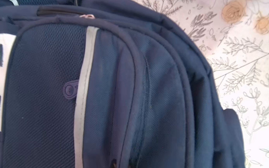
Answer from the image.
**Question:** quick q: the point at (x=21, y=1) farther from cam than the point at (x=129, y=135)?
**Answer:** Yes

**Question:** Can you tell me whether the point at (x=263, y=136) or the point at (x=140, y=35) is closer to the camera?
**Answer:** The point at (x=140, y=35)

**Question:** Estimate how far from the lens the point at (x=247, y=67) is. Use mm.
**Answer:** ~188 mm

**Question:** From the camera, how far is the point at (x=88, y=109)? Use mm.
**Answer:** ~97 mm

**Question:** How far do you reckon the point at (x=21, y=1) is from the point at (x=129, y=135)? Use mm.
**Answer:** ~222 mm

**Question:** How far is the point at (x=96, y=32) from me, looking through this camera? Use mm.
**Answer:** ~100 mm

